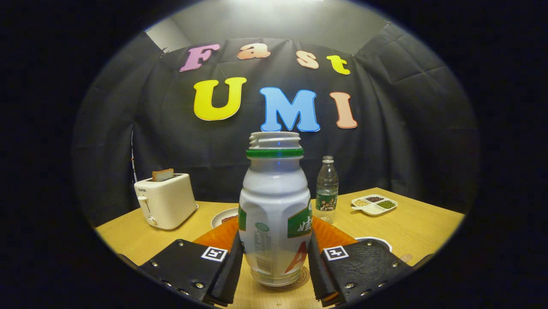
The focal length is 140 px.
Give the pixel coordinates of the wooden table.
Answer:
(427, 222)

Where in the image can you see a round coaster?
[299,281]

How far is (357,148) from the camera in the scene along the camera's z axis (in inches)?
30.17

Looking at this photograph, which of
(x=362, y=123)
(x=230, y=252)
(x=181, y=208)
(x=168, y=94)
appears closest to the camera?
(x=230, y=252)

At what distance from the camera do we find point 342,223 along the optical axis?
31.8 cm

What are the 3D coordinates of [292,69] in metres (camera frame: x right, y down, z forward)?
(0.088, -0.655, 0.710)

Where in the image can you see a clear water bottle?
(326,185)

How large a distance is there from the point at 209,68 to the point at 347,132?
3.223 feet

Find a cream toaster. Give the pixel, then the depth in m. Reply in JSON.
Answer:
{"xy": [165, 201], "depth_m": 0.242}

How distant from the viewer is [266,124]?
2.260ft

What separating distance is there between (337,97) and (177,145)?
0.976m

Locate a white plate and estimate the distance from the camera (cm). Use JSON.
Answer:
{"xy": [222, 217], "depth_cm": 33.4}

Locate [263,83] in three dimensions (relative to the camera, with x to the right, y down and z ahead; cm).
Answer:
(-8.3, -49.2, 68.5)

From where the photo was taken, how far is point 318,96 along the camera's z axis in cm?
73.3

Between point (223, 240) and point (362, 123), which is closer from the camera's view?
point (223, 240)

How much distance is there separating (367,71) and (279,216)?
1.264 m

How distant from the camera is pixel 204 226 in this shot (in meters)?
0.297

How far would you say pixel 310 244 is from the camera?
87 millimetres

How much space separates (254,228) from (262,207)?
2.0cm

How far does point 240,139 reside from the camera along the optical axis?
664 mm

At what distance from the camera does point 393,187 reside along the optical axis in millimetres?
671

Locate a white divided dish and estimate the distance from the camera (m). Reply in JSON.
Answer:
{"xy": [374, 205], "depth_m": 0.369}

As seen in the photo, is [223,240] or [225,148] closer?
[223,240]
